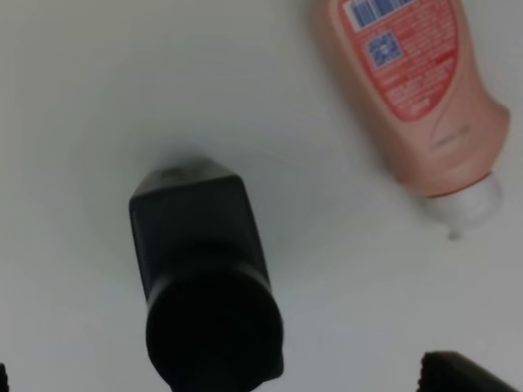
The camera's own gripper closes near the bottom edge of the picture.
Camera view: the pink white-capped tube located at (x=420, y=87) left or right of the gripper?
Right
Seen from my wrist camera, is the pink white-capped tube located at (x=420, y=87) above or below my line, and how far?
Up: 1.2 inches
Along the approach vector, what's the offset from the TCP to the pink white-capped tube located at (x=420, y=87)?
5.0 inches
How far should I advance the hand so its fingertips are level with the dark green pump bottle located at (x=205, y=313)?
0.5 inches
